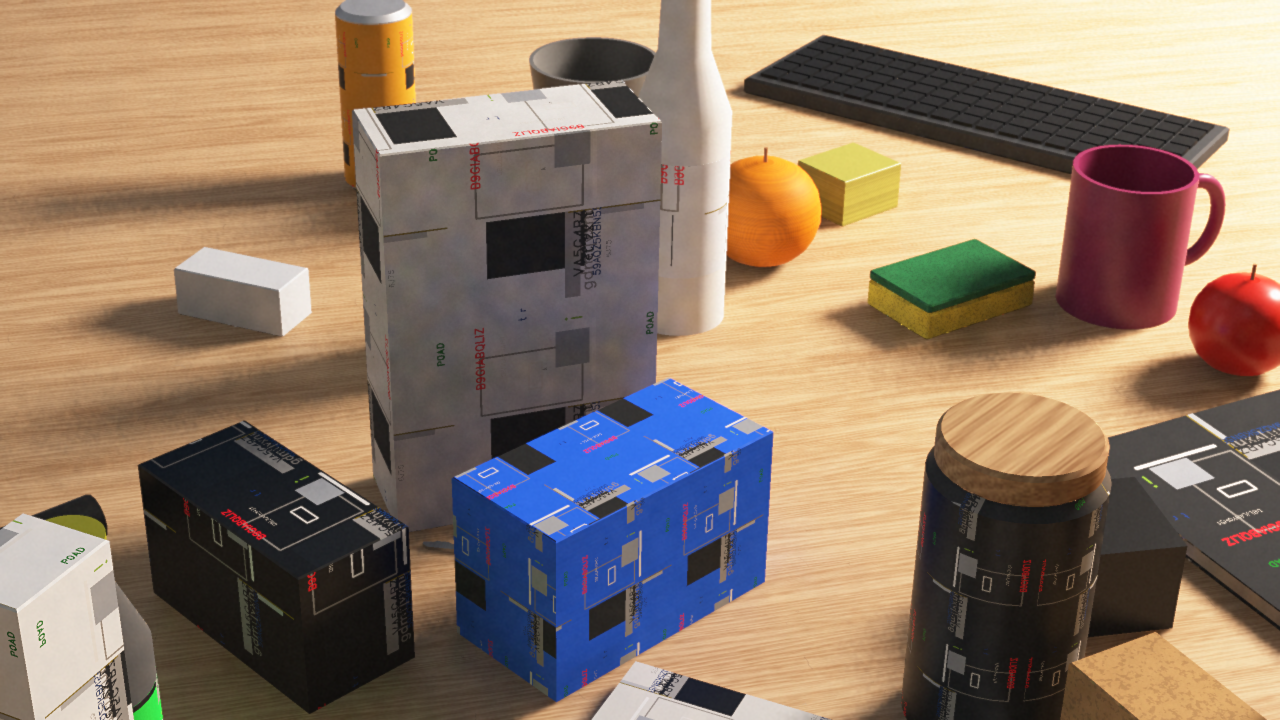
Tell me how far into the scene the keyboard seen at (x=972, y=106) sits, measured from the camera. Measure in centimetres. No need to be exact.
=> Roughly 154 cm.
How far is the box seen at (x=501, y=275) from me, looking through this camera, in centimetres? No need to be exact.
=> Roughly 98 cm.
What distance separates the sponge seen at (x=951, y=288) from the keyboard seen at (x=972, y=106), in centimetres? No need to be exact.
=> Roughly 34 cm.
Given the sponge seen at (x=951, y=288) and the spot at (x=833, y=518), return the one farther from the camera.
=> The sponge seen at (x=951, y=288).
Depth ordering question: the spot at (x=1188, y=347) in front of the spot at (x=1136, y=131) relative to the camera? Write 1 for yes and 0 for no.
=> 1
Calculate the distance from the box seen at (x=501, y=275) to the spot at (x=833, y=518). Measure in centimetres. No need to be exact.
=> Roughly 23 cm.
